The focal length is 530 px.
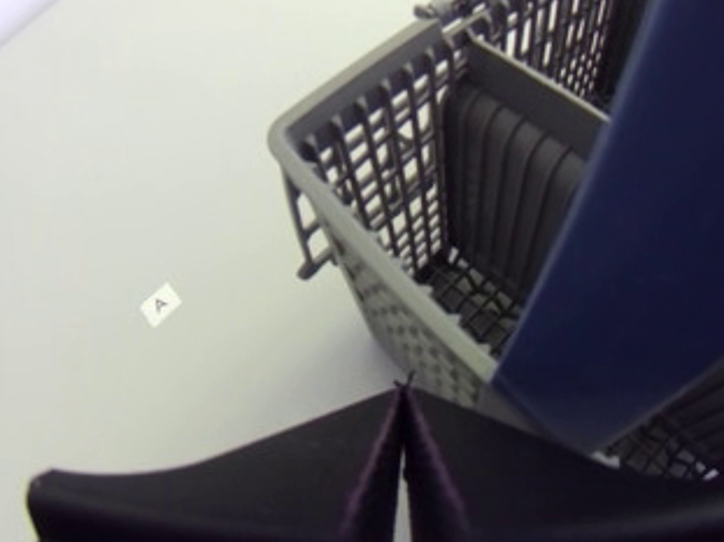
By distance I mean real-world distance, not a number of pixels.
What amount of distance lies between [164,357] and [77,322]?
2.24 inches

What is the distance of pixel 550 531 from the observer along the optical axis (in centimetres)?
3.7

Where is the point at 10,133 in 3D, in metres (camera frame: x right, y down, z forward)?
(-0.257, -0.097, 0.312)

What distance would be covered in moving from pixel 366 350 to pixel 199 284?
0.273ft

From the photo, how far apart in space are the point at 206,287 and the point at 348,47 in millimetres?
160

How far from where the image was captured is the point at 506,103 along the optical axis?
12.4 cm

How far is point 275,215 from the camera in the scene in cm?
24.0

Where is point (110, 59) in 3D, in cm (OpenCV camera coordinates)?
(-18.2, -14.9, 32.6)

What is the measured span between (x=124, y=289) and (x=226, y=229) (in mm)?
59

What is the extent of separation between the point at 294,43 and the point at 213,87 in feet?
0.18

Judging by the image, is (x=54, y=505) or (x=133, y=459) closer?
(x=54, y=505)

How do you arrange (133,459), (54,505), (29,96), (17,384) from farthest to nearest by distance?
(29,96) → (17,384) → (133,459) → (54,505)

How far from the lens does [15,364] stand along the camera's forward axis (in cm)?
22.8

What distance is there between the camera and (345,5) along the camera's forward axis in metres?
0.31

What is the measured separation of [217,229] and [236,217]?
10 mm

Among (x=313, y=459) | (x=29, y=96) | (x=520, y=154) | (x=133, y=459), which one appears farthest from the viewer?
(x=29, y=96)

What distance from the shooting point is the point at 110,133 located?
288 millimetres

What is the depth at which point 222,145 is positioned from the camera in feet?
0.87

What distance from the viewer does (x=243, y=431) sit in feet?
0.65

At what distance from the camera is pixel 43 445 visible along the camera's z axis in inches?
8.14

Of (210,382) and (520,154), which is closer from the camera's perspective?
(520,154)

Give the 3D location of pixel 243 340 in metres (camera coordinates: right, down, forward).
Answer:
(-0.050, 0.029, 0.216)

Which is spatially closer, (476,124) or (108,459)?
(476,124)
